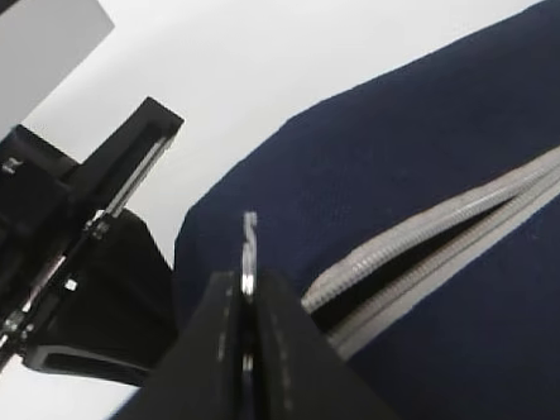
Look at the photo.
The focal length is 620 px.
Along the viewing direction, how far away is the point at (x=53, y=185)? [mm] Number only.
189
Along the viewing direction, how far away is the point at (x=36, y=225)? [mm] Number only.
182
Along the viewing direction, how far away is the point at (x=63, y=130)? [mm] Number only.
571
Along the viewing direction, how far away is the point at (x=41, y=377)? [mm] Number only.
429
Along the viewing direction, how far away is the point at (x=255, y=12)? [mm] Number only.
619
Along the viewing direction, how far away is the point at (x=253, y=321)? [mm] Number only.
100
